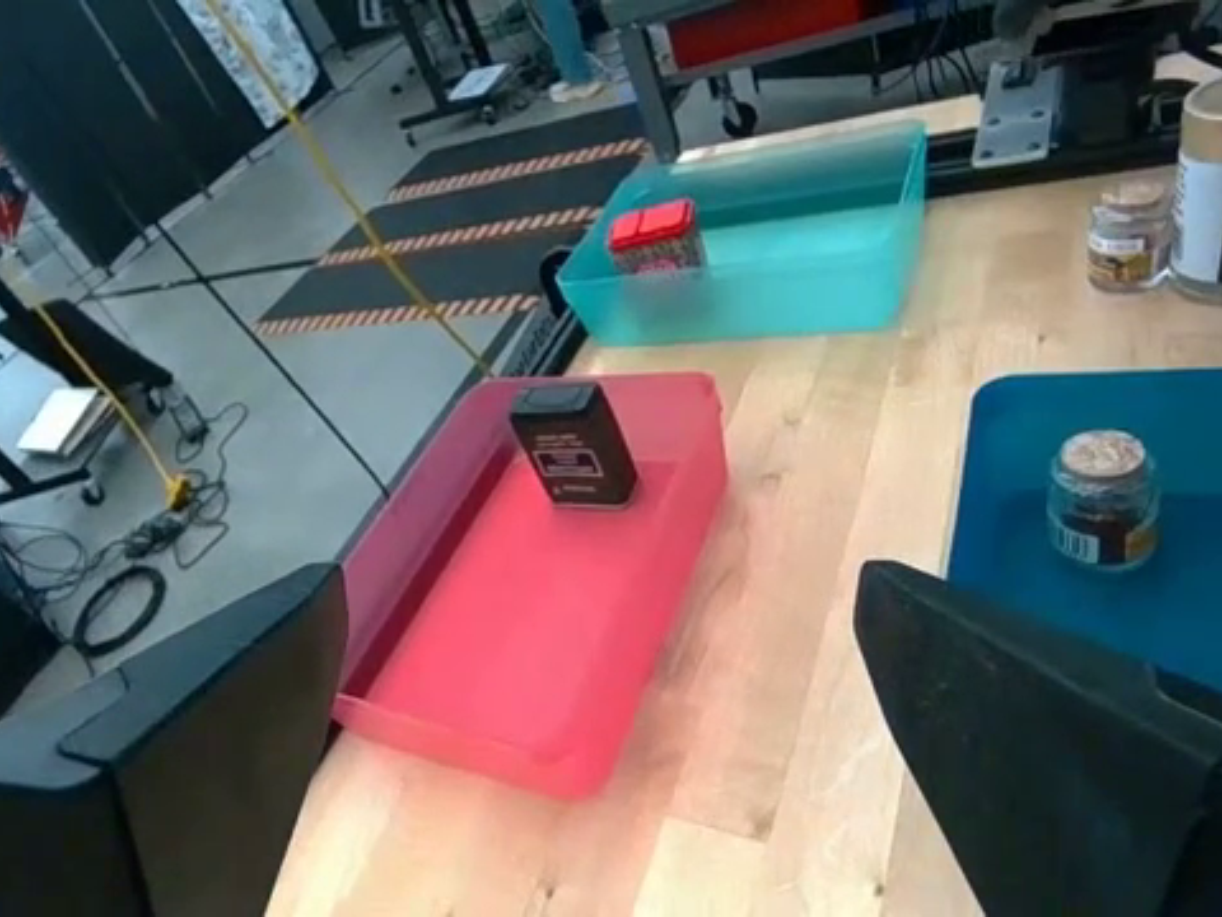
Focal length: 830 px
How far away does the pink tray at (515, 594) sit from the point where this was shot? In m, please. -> 0.513 meters
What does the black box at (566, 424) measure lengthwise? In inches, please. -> 3.5 inches
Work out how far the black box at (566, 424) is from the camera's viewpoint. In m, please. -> 0.500 meters
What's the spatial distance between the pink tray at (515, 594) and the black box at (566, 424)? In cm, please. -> 11.0 centimeters
